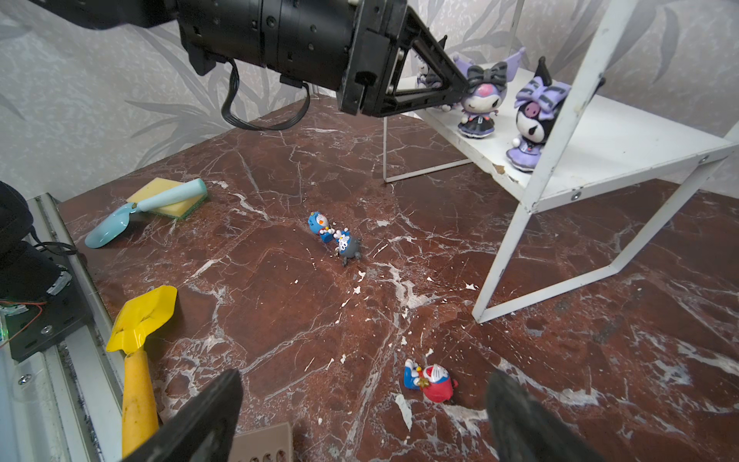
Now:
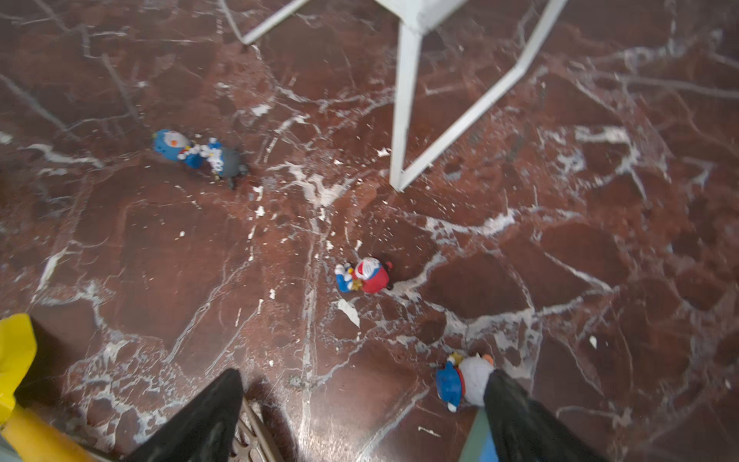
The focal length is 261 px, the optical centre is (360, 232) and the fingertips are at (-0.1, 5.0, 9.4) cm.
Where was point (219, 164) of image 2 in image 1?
[344, 245]
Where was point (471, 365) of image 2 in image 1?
out of view
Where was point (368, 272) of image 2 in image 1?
[436, 377]
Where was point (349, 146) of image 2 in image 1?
[442, 271]
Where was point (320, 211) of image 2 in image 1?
[404, 310]
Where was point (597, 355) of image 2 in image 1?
out of view
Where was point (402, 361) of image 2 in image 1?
out of view
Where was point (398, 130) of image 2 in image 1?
[492, 275]
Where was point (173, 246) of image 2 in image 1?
[286, 287]
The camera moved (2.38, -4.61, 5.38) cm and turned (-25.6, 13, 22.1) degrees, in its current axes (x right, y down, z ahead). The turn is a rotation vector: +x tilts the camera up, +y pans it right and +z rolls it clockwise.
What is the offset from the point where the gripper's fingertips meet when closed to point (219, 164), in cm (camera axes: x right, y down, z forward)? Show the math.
Same point in image 1: (344, 245)
Lens distortion: small
Corrected for the turn = (344, 245) rotated by (25.6, -13, -22.1) degrees = (262, 142)
Shift in x = 262 - 219 = 43 px
Pixels from centre = 262 - 360 = -98 px
Depth = (focal length · move right - pixels from centre · move ahead) / shift = (261 · 2.38 - (-98) · 5.38) / 43 = (621.18 - (-527.24)) / 43 = 1148.42 / 43 = 26.7 cm
Right of the camera ≈ -14.4 cm
Down from the camera ≈ -6.5 cm
Offset = (right, down, depth) - fingertips = (-14.4, -6.5, 26.7) - (-0.1, 5.0, 9.4) = (-14.3, -11.5, 17.3) cm
Is that point where the fingertips would close? no
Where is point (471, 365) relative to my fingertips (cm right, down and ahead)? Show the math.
Same point in image 1: out of view, so can't triangulate
Depth ≈ 19.6 cm
Right of the camera ≈ 8.4 cm
Down from the camera ≈ 9.4 cm
Offset = (right, down, depth) - fingertips = (8.4, 9.4, 19.6) - (-0.1, 5.0, 9.4) = (8.5, 4.4, 10.2) cm
Is that point where the fingertips would close? no
